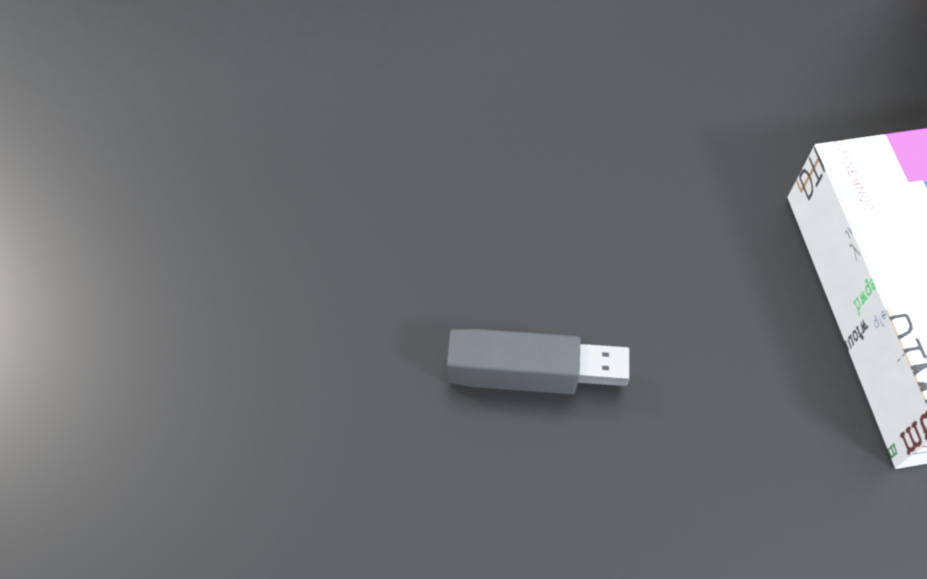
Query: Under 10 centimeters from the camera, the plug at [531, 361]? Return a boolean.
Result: false
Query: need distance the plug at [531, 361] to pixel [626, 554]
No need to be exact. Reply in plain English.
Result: Somewhere around 5 centimeters.
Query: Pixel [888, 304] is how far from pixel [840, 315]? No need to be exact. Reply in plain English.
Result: The distance is about 2 centimeters.
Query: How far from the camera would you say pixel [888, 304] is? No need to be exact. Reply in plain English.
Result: It's about 22 centimeters away.
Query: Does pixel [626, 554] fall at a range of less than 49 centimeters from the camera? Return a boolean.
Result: true
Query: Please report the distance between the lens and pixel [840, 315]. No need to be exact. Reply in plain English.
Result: The camera is 24 centimeters from pixel [840, 315].
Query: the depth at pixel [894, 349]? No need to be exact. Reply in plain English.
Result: 22 centimeters.
